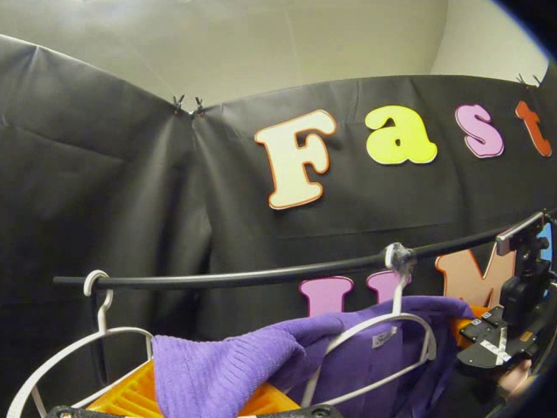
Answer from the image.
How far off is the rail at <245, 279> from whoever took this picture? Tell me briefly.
Roughly 27 cm.
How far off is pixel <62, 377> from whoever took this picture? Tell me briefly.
Roughly 30 cm.
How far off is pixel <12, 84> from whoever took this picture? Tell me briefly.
Roughly 31 cm.
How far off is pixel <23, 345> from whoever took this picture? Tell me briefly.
Roughly 25 cm.
